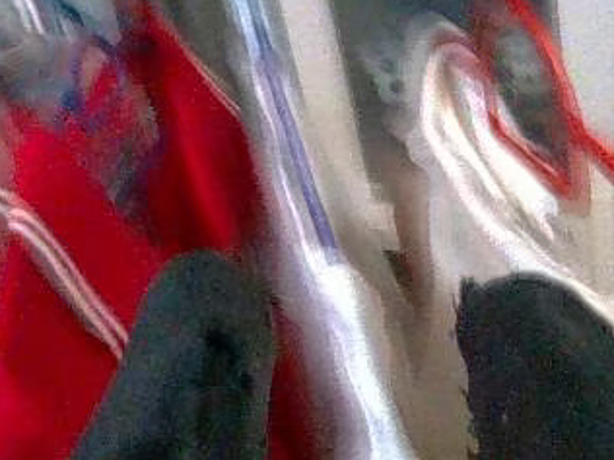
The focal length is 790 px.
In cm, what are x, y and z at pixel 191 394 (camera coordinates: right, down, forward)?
(-1.0, 1.5, 7.0)

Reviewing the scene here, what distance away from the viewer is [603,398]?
70 mm

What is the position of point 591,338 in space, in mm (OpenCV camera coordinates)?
(28, 11, 78)

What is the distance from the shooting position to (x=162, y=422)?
0.219ft

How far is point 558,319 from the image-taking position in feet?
0.269

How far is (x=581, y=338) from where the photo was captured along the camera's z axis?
78mm

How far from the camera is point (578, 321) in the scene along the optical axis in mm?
82

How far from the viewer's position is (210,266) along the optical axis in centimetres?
9.0

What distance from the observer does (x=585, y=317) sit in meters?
0.084

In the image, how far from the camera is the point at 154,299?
0.084 m

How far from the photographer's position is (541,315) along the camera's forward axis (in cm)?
8.4
